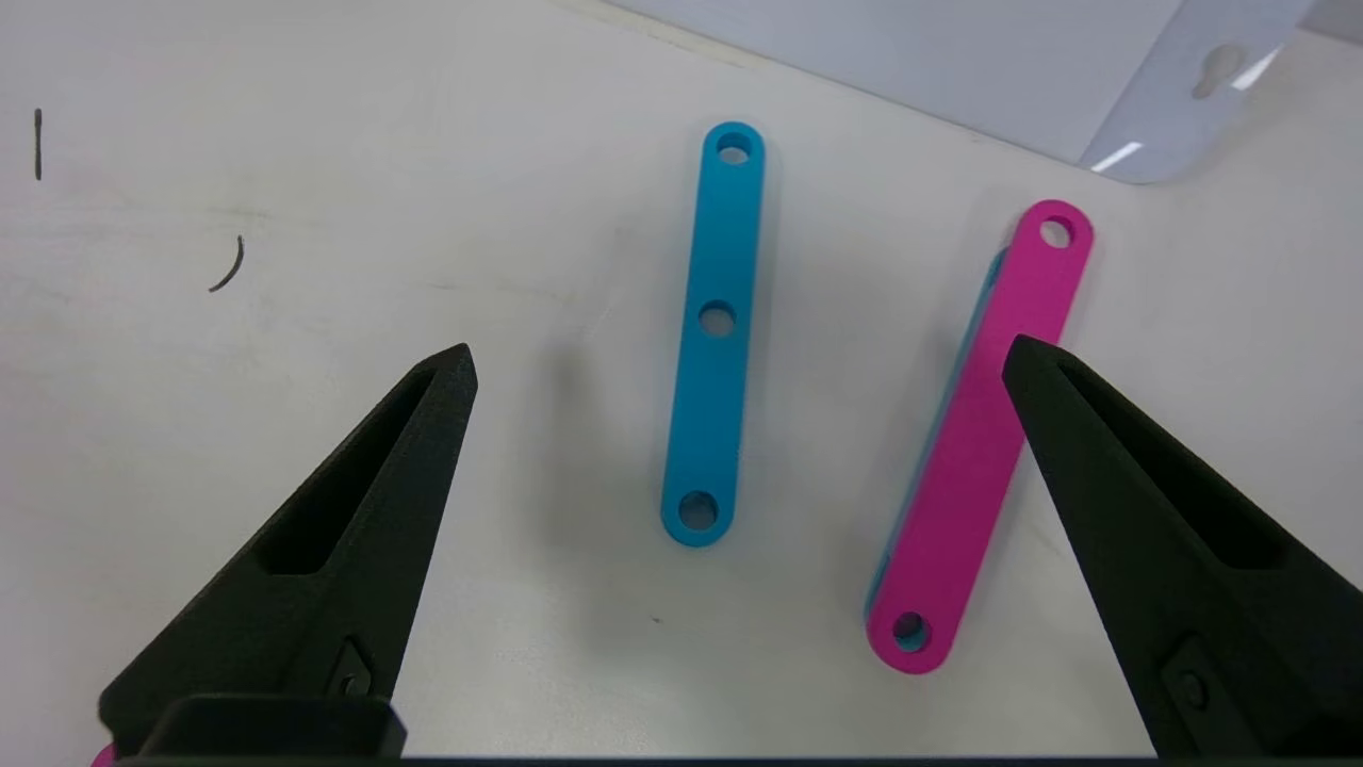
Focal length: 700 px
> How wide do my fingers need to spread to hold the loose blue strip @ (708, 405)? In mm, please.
It's about 18 mm across.
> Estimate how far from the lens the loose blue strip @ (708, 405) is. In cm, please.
About 17.7 cm.
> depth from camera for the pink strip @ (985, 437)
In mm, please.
Somewhere near 172 mm.
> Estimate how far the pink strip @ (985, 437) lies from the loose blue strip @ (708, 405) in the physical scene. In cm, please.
6.9 cm or so.
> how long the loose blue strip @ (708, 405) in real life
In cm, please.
Estimated 11.8 cm.
